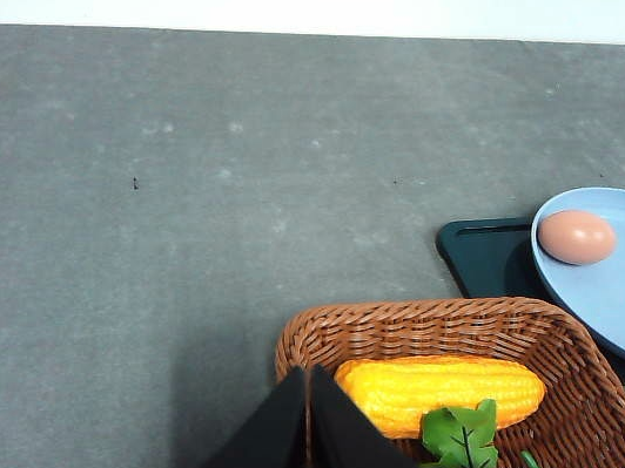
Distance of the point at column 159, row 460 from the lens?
The point at column 159, row 460 is at a depth of 31.2 centimeters.
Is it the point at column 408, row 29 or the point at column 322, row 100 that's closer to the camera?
Of the point at column 322, row 100 and the point at column 408, row 29, the one nearer the lens is the point at column 322, row 100.
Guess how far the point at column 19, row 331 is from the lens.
Along the camera's viewing axis, the point at column 19, row 331 is 36.0 centimeters out.
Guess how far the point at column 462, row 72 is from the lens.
The point at column 462, row 72 appears at a camera distance of 70.7 centimeters.
